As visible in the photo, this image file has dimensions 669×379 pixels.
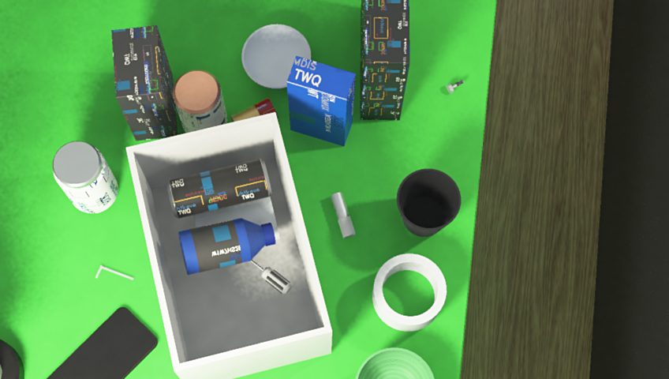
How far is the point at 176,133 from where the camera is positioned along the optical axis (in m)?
1.687

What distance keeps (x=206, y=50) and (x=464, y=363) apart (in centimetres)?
88.2

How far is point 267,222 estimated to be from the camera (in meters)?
1.582

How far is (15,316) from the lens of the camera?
5.320 feet

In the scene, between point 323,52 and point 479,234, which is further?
point 479,234

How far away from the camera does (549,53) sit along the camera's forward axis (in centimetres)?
246.8

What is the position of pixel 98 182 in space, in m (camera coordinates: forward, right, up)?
(1.566, -0.317, 0.009)

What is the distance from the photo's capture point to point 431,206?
166.9 centimetres

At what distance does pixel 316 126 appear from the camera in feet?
5.430

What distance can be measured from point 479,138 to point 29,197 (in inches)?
25.82

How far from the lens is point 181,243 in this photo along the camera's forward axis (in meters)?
1.536

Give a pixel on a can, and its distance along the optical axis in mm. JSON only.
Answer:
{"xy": [199, 100], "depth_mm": 1588}

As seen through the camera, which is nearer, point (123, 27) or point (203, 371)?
point (203, 371)

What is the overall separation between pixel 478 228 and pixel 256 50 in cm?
79.5

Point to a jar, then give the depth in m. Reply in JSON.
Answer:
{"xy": [84, 177], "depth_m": 1.547}

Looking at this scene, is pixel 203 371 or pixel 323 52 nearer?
pixel 203 371

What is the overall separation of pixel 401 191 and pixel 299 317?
0.741ft

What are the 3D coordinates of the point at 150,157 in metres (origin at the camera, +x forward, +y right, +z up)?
(1.551, -0.245, 0.043)

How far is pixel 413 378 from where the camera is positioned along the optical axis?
1592 mm
